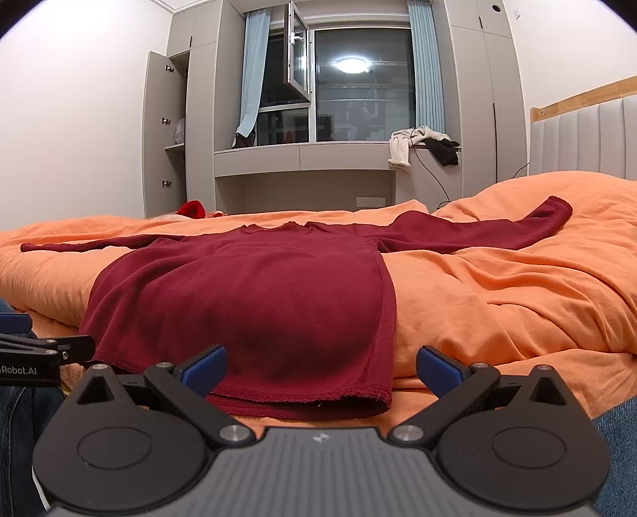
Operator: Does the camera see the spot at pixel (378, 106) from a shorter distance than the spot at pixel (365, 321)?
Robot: no
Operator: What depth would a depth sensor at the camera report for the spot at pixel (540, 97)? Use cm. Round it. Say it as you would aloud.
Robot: one hundred thirty-two centimetres
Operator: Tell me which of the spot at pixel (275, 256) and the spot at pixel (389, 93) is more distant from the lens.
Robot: the spot at pixel (389, 93)
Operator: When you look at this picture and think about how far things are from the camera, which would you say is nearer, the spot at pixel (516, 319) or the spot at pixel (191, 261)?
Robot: the spot at pixel (516, 319)
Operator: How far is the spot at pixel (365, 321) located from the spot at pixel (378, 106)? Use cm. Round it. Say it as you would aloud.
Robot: two hundred ninety centimetres
